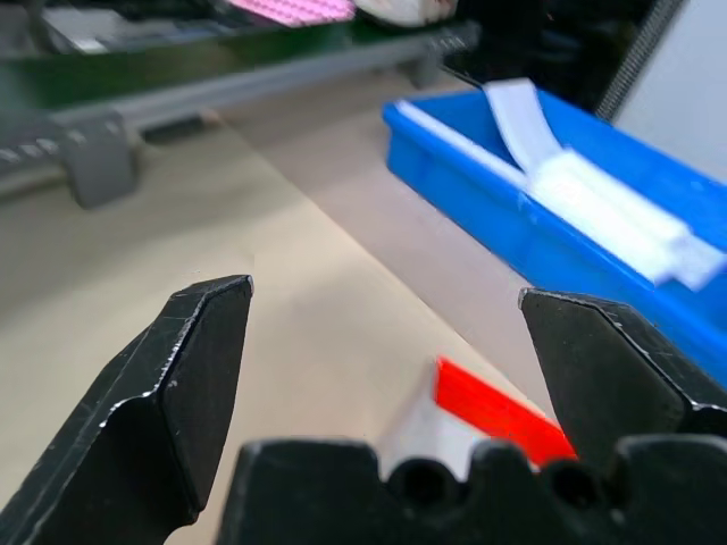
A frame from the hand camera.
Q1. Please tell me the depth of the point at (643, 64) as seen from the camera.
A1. Close to 23.2 inches.

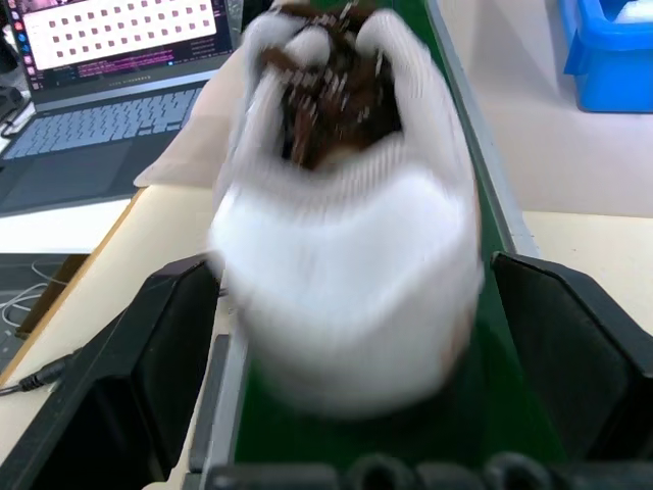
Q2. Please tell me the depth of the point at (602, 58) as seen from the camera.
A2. Close to 9.1 inches.

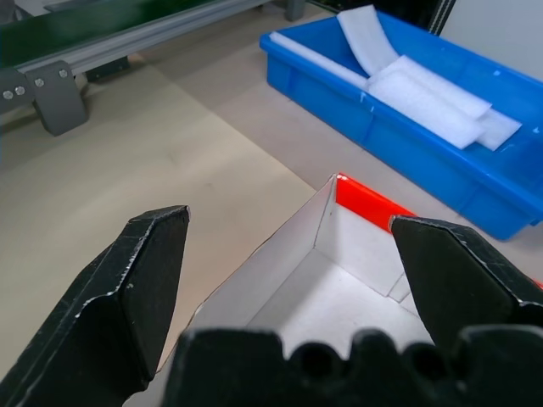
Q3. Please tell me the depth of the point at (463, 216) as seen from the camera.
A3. Close to 12.7 inches.

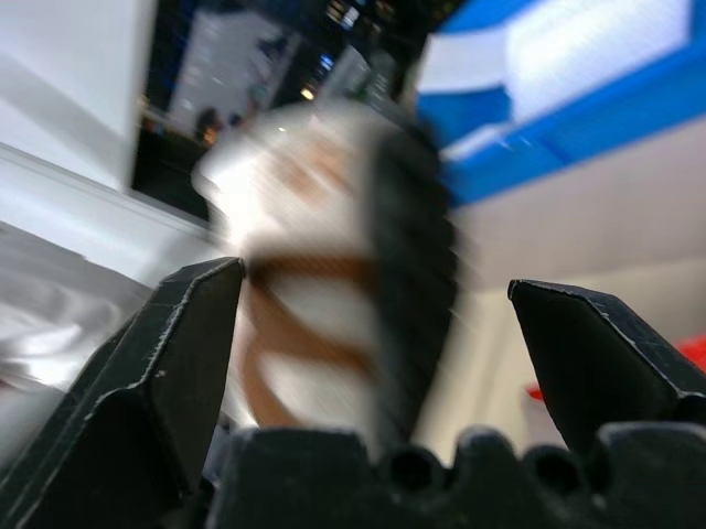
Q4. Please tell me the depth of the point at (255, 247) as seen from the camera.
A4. Close to 4.3 inches.

